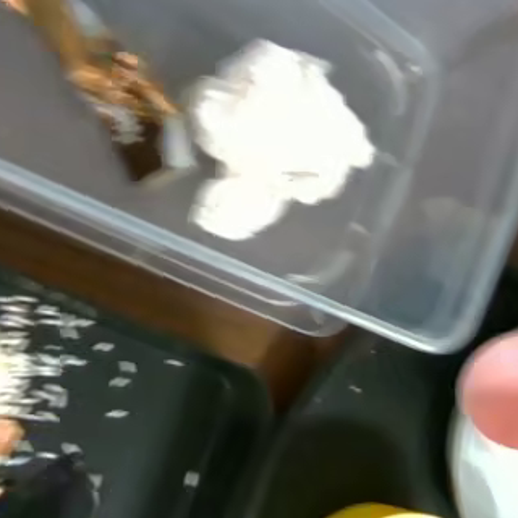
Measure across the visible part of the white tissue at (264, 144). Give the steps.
True span: about 7.2 cm
Edges: (226, 64), (293, 203)
Apparent span = sqrt((293 - 226)^2 + (203 - 64)^2) = 154 px
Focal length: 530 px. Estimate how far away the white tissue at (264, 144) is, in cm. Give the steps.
Distance = focal length * true span / apparent span = 530 * 7.2 / 154 = 24.8 cm
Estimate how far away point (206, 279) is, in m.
0.279
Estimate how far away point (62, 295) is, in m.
0.250
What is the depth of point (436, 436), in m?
0.340
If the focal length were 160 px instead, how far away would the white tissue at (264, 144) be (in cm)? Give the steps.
Distance = focal length * true span / apparent span = 160 * 7.2 / 154 = 7.5 cm
